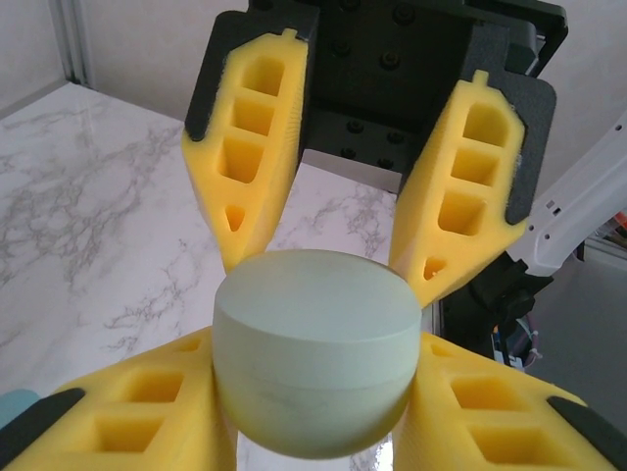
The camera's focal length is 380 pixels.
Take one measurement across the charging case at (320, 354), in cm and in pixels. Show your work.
Actual size ≈ 3.6 cm
Edge pixels: (213, 354), (418, 354)
Size in the image = 418 - 213 = 205 px
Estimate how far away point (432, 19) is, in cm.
10.7
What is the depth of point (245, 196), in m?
0.092
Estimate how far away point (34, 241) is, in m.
0.450
